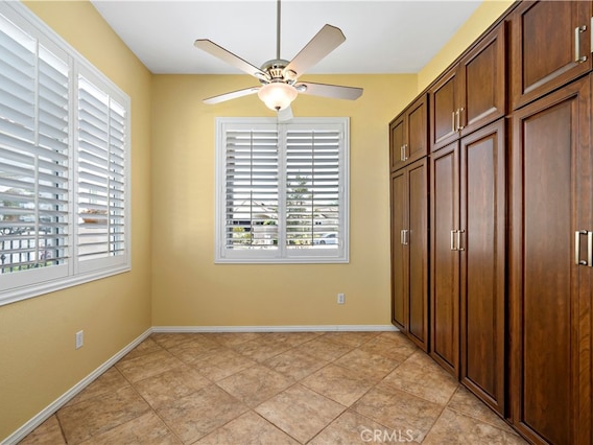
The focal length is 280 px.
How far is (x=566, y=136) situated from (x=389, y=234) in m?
2.09

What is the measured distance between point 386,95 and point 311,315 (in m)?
2.77

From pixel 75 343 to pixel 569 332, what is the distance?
9.76 feet

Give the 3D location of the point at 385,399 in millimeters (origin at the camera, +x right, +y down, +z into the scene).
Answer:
(635, 1275, 2034)

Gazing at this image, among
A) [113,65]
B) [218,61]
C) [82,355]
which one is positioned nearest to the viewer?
[82,355]

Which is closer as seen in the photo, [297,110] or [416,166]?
[416,166]

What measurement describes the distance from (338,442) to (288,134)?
113 inches

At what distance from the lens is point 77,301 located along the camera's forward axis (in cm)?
198

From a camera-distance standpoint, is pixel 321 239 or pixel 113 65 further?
pixel 321 239

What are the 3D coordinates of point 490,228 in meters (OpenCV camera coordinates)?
(1.21, 0.04, 1.82)

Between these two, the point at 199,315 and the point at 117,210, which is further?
the point at 199,315

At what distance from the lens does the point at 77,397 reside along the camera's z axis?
6.34 ft

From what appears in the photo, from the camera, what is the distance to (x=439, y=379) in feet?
7.55

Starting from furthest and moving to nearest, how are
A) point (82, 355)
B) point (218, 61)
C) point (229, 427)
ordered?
point (218, 61) > point (82, 355) > point (229, 427)

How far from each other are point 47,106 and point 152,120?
154cm

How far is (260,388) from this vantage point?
212 cm

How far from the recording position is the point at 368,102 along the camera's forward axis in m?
3.35

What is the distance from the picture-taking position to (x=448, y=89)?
7.38ft

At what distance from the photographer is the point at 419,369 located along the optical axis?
8.10 feet

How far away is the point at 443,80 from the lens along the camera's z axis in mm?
2304

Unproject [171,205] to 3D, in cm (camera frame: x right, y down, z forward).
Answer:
(-148, -20, 320)

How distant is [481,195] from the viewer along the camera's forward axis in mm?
1895

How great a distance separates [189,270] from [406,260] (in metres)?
2.43
